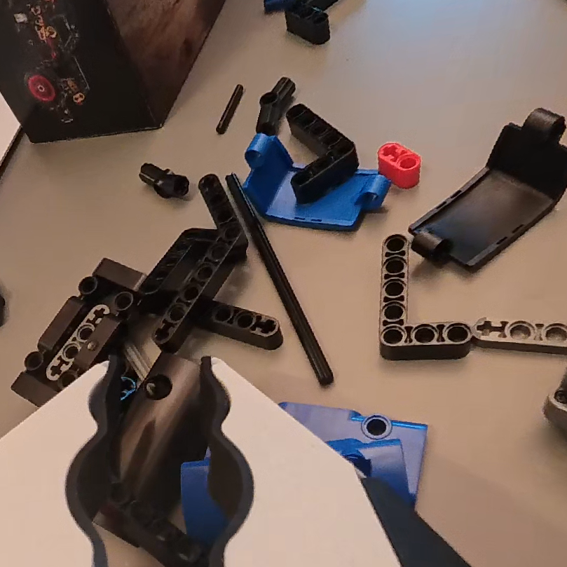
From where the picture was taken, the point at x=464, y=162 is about 0.214 m away.
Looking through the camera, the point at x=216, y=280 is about 0.184 m away.
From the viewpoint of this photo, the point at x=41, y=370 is 0.175 m away.
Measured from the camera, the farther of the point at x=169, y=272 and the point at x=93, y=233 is the point at x=93, y=233.
